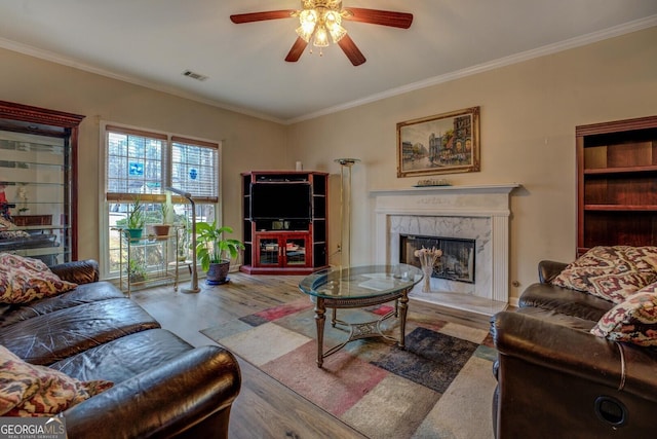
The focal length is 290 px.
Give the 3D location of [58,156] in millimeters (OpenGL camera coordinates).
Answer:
(-2946, 682, -3199)

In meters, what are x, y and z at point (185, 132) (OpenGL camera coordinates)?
(-2.10, 1.28, -4.30)

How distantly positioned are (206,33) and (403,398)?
3.39 metres

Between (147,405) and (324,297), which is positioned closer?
(147,405)

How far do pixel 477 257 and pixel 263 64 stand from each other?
3.37 meters

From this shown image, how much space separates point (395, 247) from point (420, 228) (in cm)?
46

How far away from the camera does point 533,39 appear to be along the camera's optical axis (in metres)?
2.89

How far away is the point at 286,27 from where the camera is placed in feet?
8.85

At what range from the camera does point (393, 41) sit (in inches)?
114

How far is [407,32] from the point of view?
275 cm

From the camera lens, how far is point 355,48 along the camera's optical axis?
2.38 m

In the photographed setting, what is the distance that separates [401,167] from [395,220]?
29.6 inches

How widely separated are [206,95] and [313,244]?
277cm

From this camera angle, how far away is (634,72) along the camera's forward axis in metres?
2.68

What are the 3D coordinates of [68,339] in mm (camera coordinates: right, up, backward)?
(-1287, -594, -1453)

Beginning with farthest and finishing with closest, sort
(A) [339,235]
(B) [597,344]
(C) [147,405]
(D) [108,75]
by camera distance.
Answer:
(A) [339,235]
(D) [108,75]
(B) [597,344]
(C) [147,405]

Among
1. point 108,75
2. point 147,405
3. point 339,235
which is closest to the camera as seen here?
point 147,405

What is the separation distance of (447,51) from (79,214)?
177 inches

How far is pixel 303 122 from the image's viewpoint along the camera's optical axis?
17.8 ft

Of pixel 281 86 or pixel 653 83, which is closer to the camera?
pixel 653 83

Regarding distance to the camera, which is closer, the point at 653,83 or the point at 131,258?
the point at 653,83

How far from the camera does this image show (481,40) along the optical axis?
114 inches

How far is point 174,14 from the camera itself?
8.23 ft
